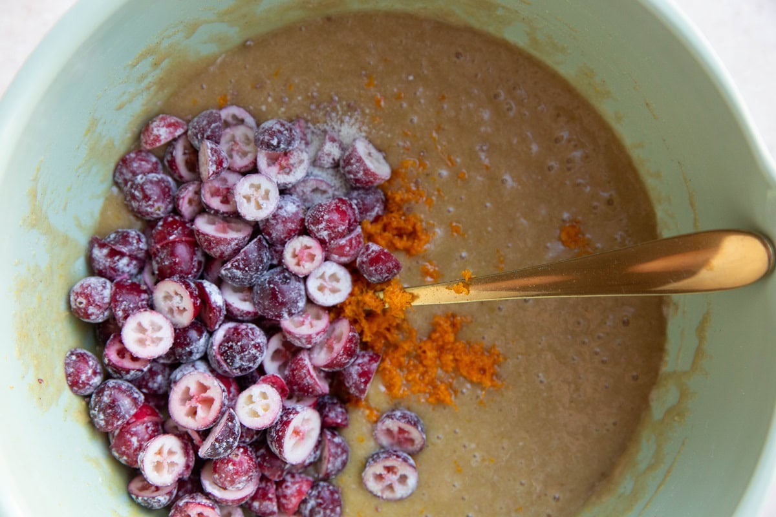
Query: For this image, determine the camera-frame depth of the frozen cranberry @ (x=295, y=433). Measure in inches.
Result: That's 11 in.
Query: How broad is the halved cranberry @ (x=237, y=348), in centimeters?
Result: 2 cm, roughly.
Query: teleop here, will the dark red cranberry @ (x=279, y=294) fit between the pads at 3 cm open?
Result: yes
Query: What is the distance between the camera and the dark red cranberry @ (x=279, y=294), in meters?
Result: 0.27 m from the camera.
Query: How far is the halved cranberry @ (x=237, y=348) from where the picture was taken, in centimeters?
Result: Roughly 27 cm from the viewpoint.
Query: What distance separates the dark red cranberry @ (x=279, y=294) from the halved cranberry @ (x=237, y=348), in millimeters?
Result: I get 20 mm.
